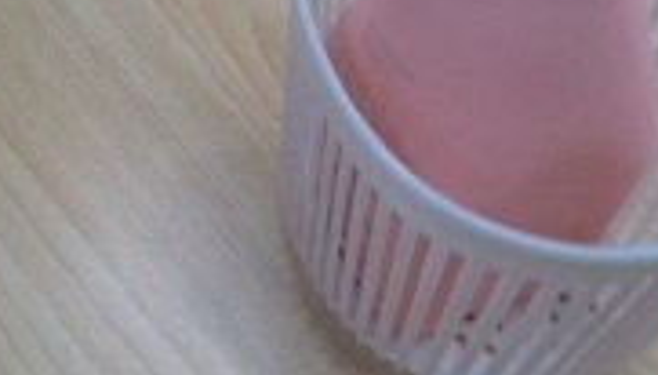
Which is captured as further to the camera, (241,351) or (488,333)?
(241,351)

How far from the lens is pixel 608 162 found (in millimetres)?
182

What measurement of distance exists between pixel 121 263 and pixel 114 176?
3.5cm

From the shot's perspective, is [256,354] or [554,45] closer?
[554,45]

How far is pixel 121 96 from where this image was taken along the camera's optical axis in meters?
0.285

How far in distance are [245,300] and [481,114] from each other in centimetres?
10.2

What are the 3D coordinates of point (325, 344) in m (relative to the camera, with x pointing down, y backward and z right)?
(0.046, -0.229, -0.002)

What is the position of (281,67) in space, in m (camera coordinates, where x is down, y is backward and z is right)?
(-0.044, -0.300, -0.019)

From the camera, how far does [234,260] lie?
245mm

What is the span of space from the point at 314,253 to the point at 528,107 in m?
0.077

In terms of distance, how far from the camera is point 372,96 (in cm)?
18.1

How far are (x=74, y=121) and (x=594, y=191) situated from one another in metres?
0.177

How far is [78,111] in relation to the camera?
0.280m

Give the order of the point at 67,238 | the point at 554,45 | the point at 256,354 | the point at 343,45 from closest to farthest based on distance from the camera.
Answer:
1. the point at 554,45
2. the point at 343,45
3. the point at 256,354
4. the point at 67,238

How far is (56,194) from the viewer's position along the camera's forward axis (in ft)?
0.838

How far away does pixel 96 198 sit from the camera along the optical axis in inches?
10.07

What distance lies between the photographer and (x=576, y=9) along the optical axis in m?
0.160
